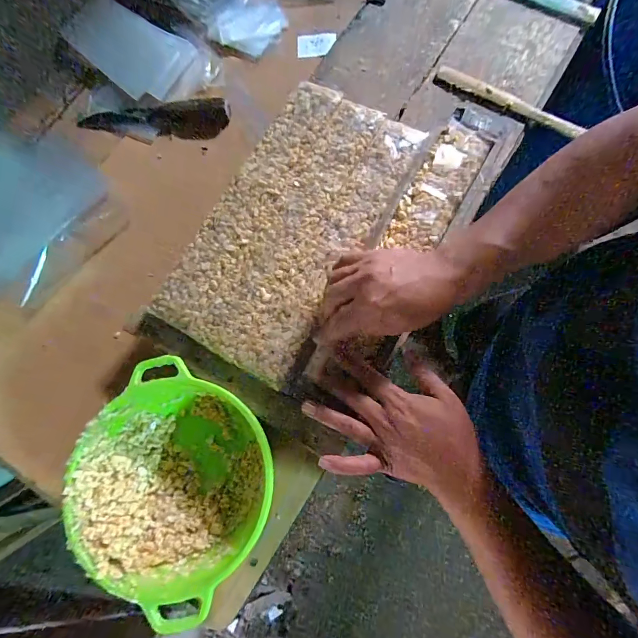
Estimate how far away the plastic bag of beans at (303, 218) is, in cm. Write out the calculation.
Endpoints: (357, 104), (215, 354)
Actual span ~ 35.1 cm
Span in pixels = sqrt((357 - 215)**2 + (354 - 104)**2) = 288 px
Focal length ~ 360 px
Distance = focal length * actual span / span in pixels = 360 * 35.1 / 288 = 43.9 cm
